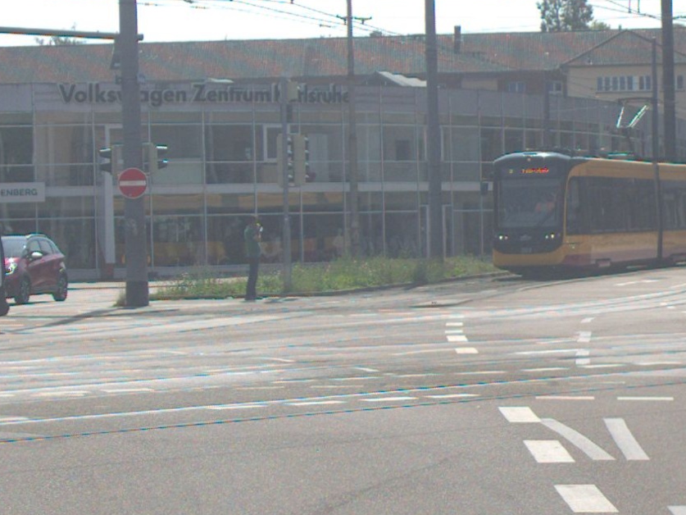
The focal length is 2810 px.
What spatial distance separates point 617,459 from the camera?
18.7 meters

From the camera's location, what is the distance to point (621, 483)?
1747 cm

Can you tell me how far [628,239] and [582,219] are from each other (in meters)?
3.34

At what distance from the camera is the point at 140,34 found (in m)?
55.5

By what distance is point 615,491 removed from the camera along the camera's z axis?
1670 centimetres

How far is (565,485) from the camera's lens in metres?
17.2

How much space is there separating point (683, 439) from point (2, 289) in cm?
2505

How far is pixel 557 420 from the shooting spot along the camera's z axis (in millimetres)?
21491

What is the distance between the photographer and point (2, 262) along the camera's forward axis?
1715 inches

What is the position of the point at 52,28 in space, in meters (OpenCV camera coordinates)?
(-5.80, -4.54, 56.02)

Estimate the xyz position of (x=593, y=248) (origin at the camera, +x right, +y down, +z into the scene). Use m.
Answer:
(6.75, -0.24, 75.69)

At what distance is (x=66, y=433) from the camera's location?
20.6 meters

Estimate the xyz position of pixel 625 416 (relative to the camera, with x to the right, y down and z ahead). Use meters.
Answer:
(2.22, 1.23, 22.06)

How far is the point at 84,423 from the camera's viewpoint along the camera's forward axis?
21544mm
